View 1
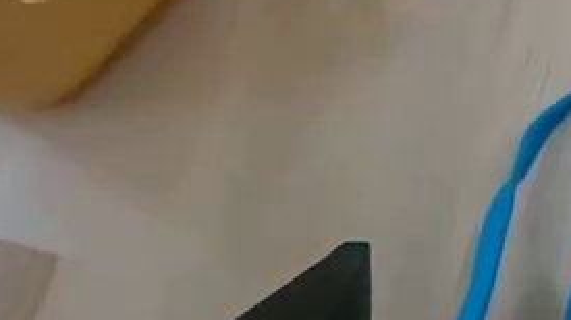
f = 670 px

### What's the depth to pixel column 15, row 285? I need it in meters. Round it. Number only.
0.16

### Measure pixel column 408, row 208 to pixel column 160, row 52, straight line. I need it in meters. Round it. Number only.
0.07

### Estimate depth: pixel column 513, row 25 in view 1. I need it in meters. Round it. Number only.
0.15

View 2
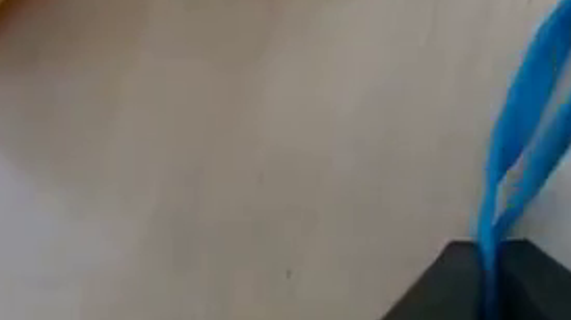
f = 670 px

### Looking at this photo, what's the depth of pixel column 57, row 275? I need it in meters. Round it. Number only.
0.13

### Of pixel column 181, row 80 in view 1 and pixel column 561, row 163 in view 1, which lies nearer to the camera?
pixel column 561, row 163 in view 1

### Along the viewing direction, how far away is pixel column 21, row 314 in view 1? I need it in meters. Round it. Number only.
0.16

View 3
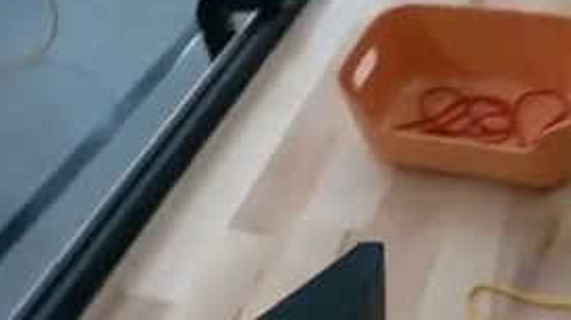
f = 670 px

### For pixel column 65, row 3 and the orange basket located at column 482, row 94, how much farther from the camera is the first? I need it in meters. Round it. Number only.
2.25

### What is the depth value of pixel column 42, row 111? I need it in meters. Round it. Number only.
2.20

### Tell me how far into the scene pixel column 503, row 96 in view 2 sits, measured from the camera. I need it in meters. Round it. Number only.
0.11

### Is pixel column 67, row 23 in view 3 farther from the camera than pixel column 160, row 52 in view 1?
yes

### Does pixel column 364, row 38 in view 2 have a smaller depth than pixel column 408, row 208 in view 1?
yes

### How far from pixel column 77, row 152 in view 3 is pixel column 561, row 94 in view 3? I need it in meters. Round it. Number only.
1.75

